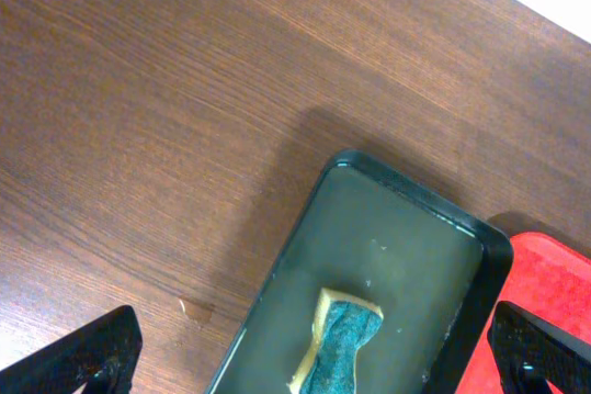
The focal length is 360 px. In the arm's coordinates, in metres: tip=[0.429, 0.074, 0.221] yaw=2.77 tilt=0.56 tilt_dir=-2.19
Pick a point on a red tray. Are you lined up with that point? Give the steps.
Red tray: at (559, 284)
Where the gripper would land: (279, 257)
Offset right in the picture ~ 0.286 m
Offset up in the picture ~ -0.030 m
Picture right, in the arm's axes = (cos(yaw), sin(yaw)) = (cos(2.77), sin(2.77)) = (-0.932, 0.363)
Picture up, in the arm's axes = (-sin(yaw), cos(yaw)) = (-0.363, -0.932)
Move = offset right * picture right + offset up * picture up = 0.286 * (-0.932, 0.363) + (-0.030) * (-0.363, -0.932) = (-0.256, 0.132) m
Goal = tip + move = (0.429, 0.074) + (-0.256, 0.132) = (0.173, 0.206) m
Distance to move = sqrt((-0.256)**2 + 0.132**2) = 0.288 m
Lined up (within 0.02 m)? 0.288 >= 0.02, so no
